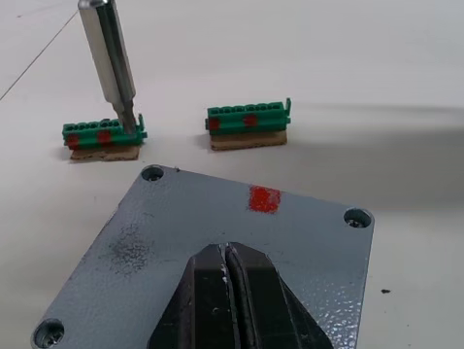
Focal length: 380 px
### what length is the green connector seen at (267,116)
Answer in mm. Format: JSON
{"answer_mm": 47}

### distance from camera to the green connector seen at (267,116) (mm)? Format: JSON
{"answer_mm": 216}

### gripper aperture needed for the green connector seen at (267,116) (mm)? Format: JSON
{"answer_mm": 15}

